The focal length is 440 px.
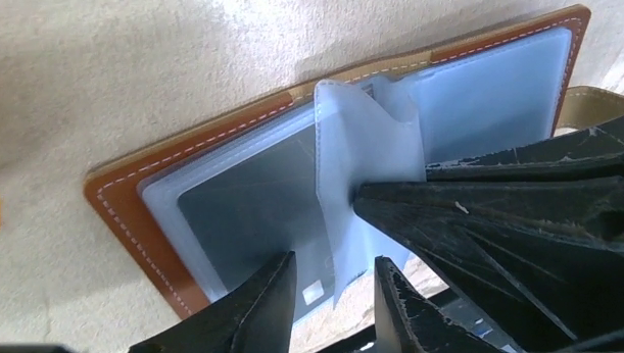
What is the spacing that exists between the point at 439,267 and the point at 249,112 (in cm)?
7.8

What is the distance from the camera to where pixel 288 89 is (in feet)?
0.404

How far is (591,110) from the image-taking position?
182 mm

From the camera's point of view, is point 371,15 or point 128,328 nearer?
point 371,15

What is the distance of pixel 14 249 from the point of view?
4.63 inches

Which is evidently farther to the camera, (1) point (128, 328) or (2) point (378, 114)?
(1) point (128, 328)

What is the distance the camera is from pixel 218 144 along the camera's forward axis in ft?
0.393

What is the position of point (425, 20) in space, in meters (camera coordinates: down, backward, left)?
(-0.047, -0.130, -0.034)

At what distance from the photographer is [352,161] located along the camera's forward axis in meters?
0.139

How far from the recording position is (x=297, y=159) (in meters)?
0.130

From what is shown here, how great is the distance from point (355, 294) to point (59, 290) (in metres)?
0.123

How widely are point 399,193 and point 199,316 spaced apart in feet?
0.226

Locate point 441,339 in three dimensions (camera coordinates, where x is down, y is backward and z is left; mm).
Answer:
(29, -76, -23)

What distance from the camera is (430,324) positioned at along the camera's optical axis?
0.084 m

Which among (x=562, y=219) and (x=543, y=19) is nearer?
(x=562, y=219)

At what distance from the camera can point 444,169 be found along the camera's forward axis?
0.134 metres

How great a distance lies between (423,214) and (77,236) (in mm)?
96

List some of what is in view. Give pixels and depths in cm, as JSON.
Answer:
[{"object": "open card holder", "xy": [128, 213], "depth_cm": 12.0}]
